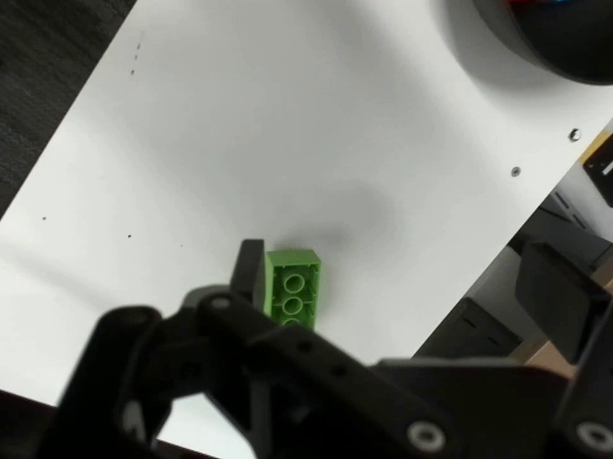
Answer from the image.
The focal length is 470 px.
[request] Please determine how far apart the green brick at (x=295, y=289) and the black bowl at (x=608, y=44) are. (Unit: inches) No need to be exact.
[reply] 9
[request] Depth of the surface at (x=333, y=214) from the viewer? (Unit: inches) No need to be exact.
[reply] 12
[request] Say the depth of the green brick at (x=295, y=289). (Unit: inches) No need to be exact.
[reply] 12
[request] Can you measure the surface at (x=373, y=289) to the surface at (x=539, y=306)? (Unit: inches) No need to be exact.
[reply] 8
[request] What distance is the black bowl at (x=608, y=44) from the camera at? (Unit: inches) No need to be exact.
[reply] 11
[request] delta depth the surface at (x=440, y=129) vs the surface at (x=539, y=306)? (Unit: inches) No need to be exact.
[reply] 6
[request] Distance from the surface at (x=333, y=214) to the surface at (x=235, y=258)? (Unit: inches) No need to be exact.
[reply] 3
